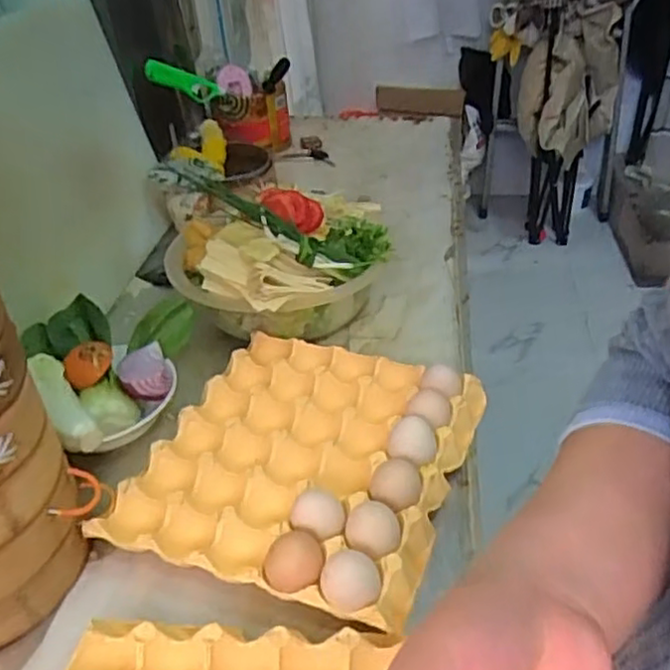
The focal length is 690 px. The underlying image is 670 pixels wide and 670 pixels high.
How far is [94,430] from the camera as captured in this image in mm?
628

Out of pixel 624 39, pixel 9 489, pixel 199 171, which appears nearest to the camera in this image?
pixel 9 489

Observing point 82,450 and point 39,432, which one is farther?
point 82,450

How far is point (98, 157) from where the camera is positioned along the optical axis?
1.022 metres

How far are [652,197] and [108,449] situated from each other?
6.433 ft

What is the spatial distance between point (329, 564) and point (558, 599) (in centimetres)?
28.4

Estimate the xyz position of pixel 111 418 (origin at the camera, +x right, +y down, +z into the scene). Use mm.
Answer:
(-210, 79, 682)

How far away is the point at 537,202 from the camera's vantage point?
215.1 centimetres

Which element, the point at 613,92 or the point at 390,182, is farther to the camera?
the point at 613,92

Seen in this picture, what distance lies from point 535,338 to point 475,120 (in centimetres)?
75.4

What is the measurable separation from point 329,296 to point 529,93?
1654mm

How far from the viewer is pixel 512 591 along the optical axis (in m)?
0.246

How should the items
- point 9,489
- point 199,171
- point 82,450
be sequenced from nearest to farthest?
point 9,489 → point 82,450 → point 199,171

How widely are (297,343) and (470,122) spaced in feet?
5.299

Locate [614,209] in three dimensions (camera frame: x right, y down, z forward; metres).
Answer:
(0.993, -0.444, 2.363)

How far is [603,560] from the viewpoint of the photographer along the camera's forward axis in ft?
0.875

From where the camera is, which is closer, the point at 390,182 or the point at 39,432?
the point at 39,432

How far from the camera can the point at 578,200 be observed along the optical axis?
2273 millimetres

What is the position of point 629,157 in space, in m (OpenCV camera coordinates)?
(1.004, -0.606, 2.264)

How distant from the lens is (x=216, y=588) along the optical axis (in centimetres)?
57.0

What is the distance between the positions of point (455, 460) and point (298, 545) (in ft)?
0.585

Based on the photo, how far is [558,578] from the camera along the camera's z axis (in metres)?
0.256

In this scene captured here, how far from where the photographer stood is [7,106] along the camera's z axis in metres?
0.967
